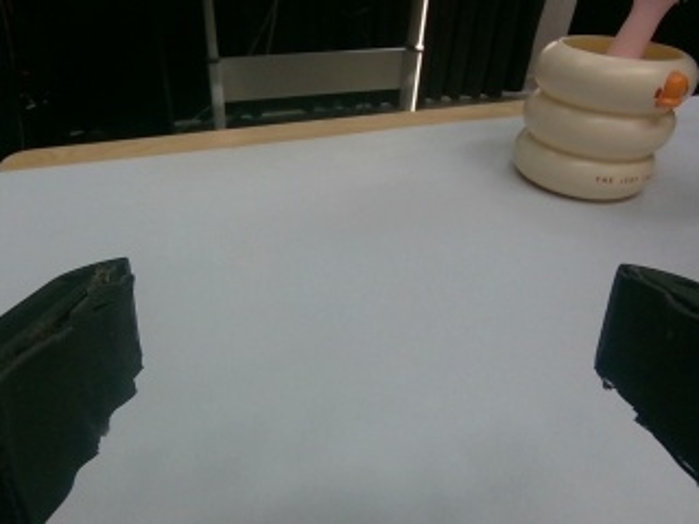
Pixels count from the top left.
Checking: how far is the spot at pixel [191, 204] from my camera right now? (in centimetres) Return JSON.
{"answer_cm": 32.7}
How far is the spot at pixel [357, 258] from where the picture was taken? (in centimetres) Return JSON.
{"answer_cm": 28.5}
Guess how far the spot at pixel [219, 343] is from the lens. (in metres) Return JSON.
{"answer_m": 0.223}
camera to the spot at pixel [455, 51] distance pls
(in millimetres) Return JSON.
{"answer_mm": 2217}
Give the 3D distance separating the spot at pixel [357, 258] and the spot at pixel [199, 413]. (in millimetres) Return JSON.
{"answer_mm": 131}
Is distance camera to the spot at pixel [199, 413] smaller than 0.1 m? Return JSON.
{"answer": false}
